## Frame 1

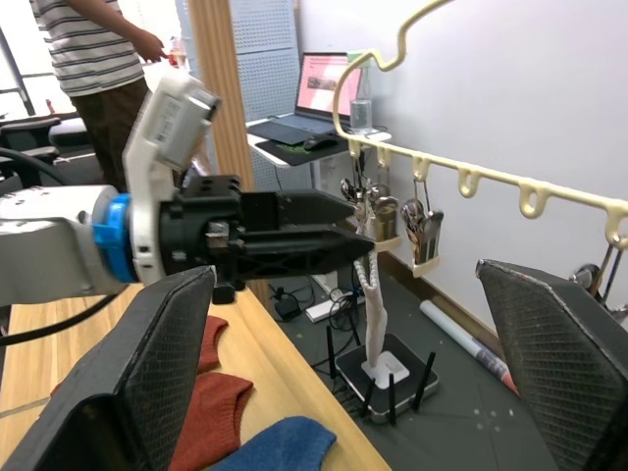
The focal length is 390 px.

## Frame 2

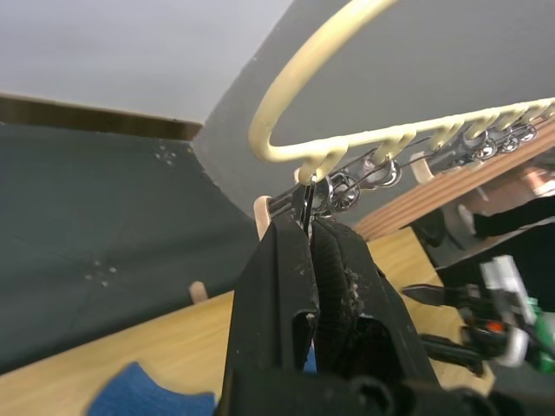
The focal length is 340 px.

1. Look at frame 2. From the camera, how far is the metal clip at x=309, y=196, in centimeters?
10.1cm.
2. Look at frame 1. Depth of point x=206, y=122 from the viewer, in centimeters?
Estimated at 17.9cm.
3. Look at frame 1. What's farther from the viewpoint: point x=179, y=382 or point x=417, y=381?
It's point x=417, y=381.
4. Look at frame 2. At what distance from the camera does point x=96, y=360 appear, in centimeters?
I'd estimate 23.2cm.
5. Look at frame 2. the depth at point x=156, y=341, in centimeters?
That's 25.5cm.
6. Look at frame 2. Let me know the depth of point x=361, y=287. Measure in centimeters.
6.8cm or so.
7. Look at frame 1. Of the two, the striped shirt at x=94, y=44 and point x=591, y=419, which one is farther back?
The striped shirt at x=94, y=44.
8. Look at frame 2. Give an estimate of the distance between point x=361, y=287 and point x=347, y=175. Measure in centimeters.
Around 5.5cm.
